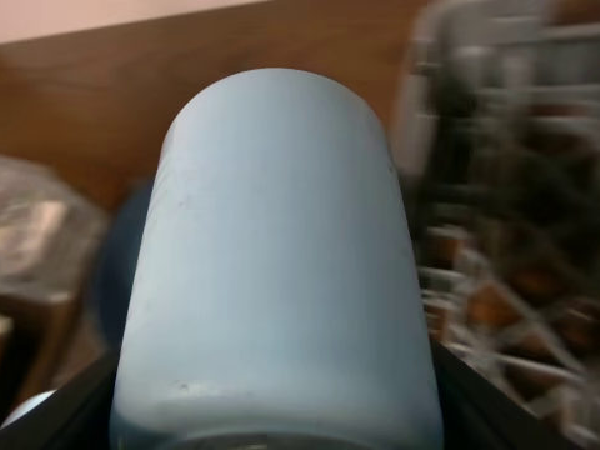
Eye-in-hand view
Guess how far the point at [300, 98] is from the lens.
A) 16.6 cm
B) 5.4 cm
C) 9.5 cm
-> C) 9.5 cm
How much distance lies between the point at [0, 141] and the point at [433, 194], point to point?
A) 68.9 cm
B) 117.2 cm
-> A) 68.9 cm
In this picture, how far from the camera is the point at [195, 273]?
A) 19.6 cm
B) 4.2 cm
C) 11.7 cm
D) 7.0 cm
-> D) 7.0 cm
